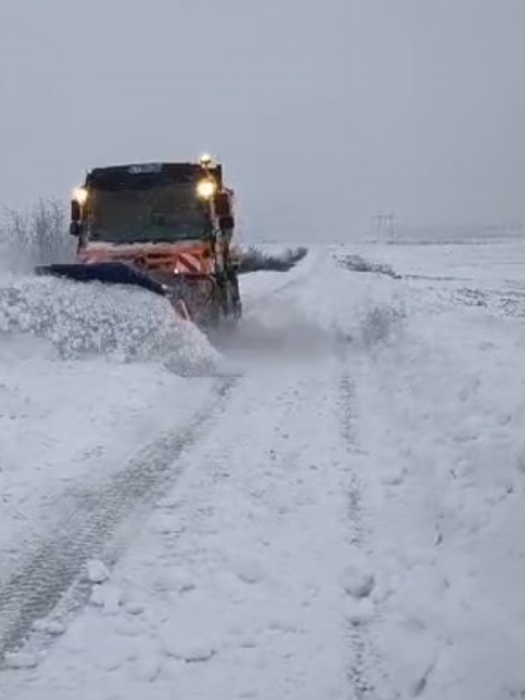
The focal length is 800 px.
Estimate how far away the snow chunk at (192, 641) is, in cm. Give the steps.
Endpoints: (159, 638), (219, 638)
Real size ≈ 29.2 cm
Apparent size = 219 − 159 = 60 px
Depth = focal length × real size / apparent size = 800 × 29.2 / 60 = 389.3 cm
